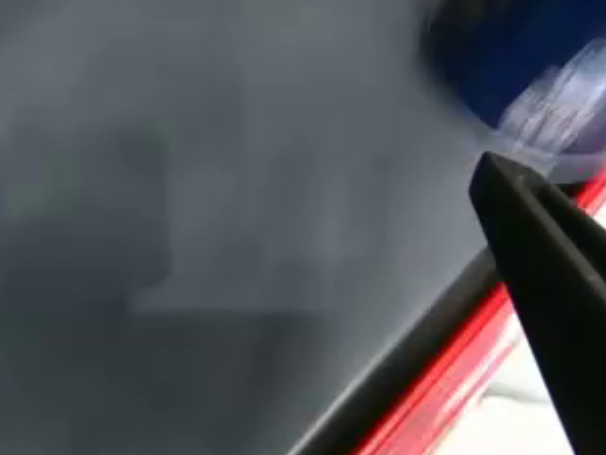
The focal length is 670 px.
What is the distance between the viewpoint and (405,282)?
7.28 inches

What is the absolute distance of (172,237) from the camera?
0.175m

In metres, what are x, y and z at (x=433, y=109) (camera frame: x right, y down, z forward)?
(0.036, -0.034, 0.199)

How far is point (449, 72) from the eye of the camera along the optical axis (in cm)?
19.2

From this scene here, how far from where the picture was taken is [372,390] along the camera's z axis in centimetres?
17.7

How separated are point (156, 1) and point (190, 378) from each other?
111 mm

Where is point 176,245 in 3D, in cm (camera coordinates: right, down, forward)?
(-3.4, 0.5, 17.5)

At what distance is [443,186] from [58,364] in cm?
11.4

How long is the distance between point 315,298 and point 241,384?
0.029m

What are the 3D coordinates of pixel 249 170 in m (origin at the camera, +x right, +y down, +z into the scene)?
(-0.015, -0.016, 0.185)

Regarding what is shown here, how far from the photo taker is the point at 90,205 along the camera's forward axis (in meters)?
0.173

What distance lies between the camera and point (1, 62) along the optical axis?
17.9 centimetres

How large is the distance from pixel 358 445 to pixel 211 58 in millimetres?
113

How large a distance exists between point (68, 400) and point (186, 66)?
0.099 meters

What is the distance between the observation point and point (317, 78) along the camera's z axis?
196 mm

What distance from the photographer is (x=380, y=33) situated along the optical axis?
203 mm

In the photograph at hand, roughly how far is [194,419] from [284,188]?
6.6 cm

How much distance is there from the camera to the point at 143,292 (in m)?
0.170
